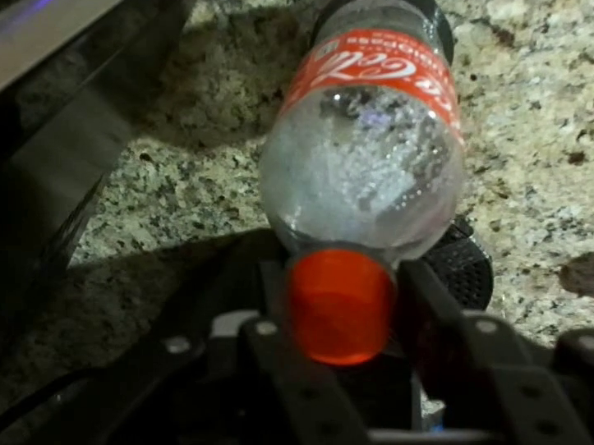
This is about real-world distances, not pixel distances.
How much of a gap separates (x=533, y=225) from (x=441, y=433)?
32.9 cm

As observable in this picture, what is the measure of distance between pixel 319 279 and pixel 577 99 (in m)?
0.253

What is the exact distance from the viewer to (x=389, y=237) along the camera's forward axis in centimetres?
18.8

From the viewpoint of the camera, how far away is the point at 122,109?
11.97 inches

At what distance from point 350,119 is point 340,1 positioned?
13.7 cm

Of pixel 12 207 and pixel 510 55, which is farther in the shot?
pixel 510 55

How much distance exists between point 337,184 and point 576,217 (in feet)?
0.844

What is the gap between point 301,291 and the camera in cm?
16.1

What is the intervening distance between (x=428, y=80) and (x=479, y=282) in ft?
0.689

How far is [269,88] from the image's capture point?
37.2 centimetres

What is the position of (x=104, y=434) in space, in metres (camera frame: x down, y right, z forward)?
(0.033, -0.030, 0.090)

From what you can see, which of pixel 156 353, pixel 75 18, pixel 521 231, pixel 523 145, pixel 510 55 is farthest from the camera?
pixel 521 231

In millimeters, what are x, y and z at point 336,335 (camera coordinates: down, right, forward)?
(31, 10, 164)

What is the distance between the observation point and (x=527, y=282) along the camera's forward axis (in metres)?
0.430

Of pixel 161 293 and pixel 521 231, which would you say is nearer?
pixel 521 231

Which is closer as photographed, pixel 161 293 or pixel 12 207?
pixel 12 207

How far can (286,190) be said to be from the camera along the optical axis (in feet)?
0.672

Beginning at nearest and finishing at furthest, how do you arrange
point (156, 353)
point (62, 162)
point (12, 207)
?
1. point (156, 353)
2. point (12, 207)
3. point (62, 162)

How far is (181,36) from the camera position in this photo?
35.9 centimetres

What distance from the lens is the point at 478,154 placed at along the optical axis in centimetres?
37.9

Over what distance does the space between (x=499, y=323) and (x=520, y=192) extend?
0.277 metres

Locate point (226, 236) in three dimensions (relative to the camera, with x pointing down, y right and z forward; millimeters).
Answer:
(10, -53, 446)

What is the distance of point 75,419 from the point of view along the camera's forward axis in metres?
0.093
